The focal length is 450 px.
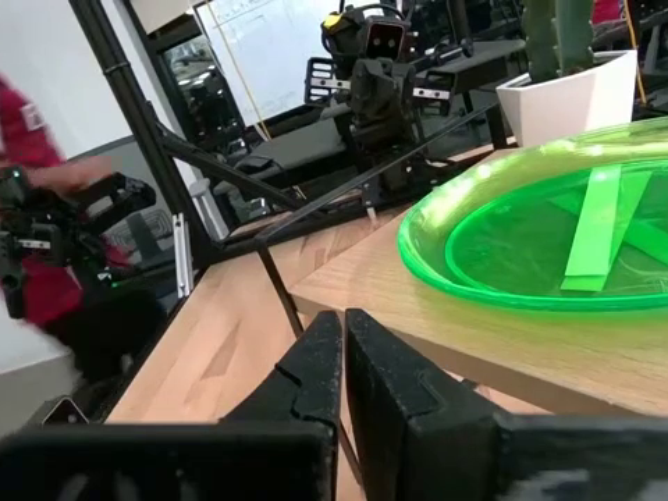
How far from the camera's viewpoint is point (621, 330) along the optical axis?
136mm

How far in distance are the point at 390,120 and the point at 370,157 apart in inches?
2.79

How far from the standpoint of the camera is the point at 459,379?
0.154 m

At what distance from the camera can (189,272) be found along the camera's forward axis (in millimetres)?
758

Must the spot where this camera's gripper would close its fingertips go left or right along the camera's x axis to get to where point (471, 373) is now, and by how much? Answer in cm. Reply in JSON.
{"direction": "right", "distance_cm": 4.2}

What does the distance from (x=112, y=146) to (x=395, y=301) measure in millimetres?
2437

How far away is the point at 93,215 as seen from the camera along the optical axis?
33.92 inches

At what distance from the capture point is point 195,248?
0.811 metres

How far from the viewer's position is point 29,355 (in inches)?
107.23

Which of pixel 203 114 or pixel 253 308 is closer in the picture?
pixel 253 308

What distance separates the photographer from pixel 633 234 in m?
0.177

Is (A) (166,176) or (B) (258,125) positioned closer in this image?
(A) (166,176)

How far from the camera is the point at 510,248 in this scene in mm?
199

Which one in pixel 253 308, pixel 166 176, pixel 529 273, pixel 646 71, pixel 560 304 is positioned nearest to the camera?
pixel 560 304

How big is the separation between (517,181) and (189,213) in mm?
655

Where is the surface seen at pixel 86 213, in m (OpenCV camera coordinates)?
(-0.485, -0.072, 0.847)

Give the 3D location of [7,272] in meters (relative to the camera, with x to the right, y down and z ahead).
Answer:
(-0.521, 0.034, 0.677)

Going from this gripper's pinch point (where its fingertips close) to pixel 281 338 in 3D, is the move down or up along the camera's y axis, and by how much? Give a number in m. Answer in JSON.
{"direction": "down", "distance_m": 0.078}

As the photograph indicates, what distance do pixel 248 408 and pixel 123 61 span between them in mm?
782

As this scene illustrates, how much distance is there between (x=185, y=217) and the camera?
787mm

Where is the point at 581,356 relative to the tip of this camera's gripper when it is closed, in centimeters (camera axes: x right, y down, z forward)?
(6.7, 1.1, 2.1)

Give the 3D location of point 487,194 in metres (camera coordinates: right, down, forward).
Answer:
(0.077, -0.029, 0.236)

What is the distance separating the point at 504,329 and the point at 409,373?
0.092m

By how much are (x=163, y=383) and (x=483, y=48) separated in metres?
1.010

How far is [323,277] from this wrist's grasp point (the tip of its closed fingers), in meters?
0.124

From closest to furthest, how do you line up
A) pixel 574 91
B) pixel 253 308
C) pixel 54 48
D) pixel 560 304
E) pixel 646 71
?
1. pixel 560 304
2. pixel 574 91
3. pixel 253 308
4. pixel 54 48
5. pixel 646 71

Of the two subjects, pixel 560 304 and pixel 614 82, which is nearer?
pixel 560 304
